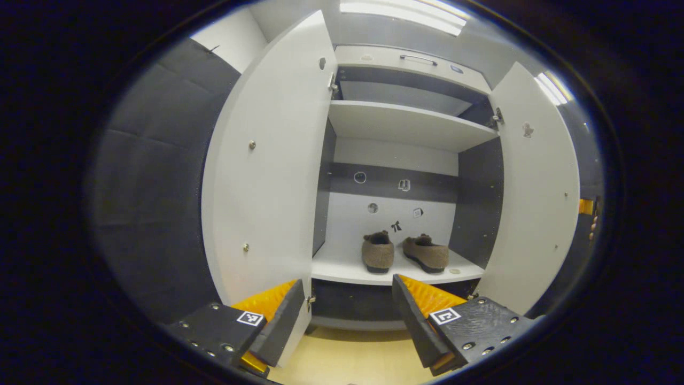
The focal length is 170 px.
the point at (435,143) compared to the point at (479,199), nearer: the point at (479,199)
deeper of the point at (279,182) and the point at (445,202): the point at (445,202)
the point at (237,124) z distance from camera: 105 mm
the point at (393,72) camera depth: 358 mm
